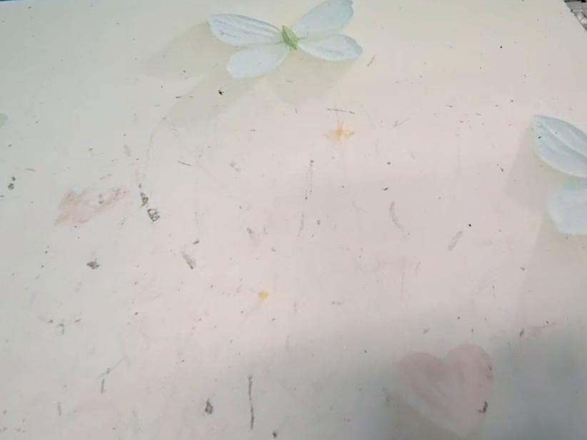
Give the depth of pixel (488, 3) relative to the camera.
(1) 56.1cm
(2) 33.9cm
2
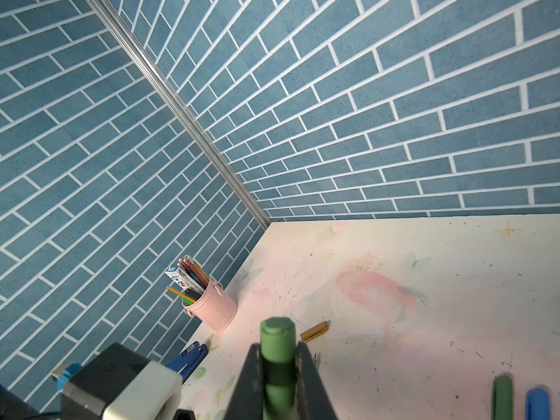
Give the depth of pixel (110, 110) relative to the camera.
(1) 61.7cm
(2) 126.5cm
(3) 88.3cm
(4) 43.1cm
1
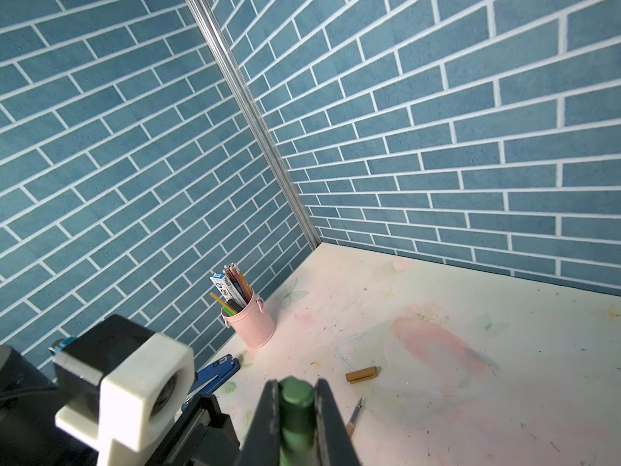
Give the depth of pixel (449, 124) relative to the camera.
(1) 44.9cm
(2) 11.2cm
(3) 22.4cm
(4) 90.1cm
1
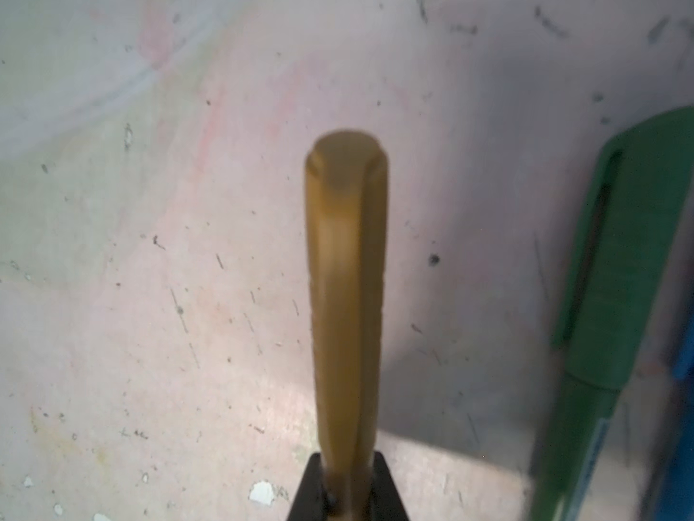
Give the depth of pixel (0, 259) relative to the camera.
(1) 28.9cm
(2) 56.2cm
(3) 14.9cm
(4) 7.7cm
3
